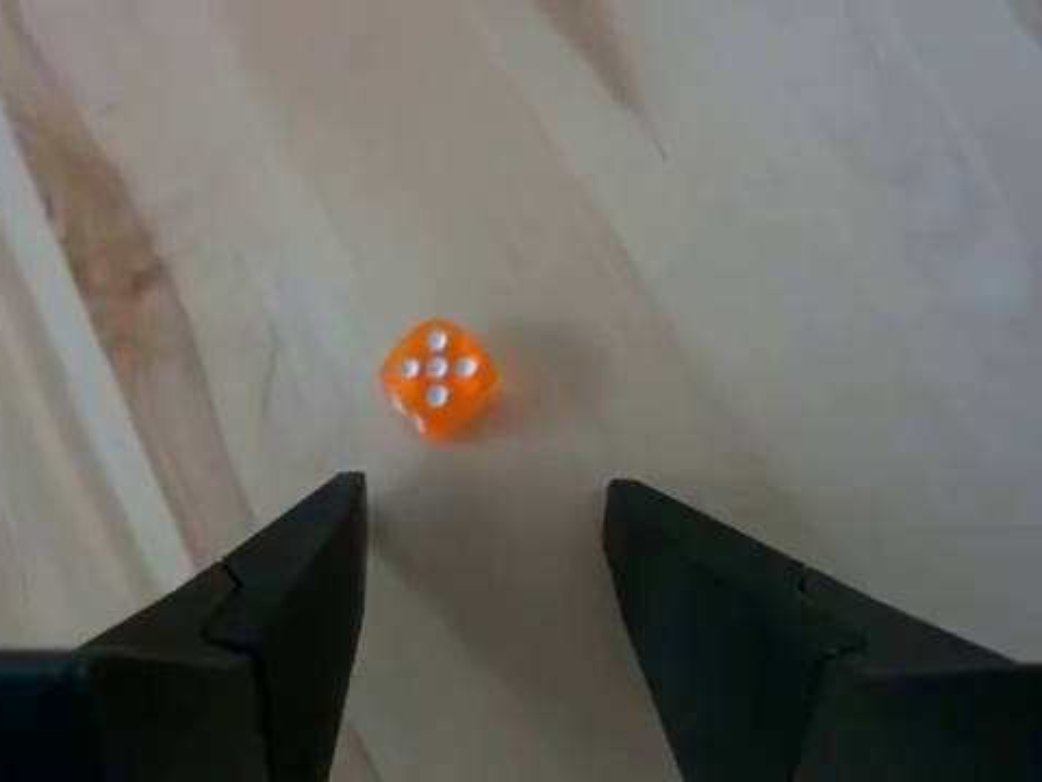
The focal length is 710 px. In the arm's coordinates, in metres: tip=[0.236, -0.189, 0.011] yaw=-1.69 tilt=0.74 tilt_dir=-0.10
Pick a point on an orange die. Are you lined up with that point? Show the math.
Orange die: pixel (435, 372)
Going straight down, the gripper lands at: (486, 524)
Offset right in the picture ≈ -0.009 m
Offset up in the picture ≈ 0.022 m
Picture right, in the arm's axes = (cos(yaw), sin(yaw)) = (cos(-1.69), sin(-1.69)) = (-0.119, -0.993)
Picture up, in the arm's axes = (-sin(yaw), cos(yaw)) = (0.993, -0.119)
Move = offset right * picture right + offset up * picture up = -0.009 * (-0.119, -0.993) + 0.022 * (0.993, -0.119) = (0.023, 0.006) m
Goal = tip + move = (0.236, -0.189) + (0.023, 0.006) = (0.259, -0.183) m
Distance to move = sqrt(0.023^2 + 0.006^2) = 0.024 m
Lined up (within 0.02 m)? 0.024 >= 0.02, so no
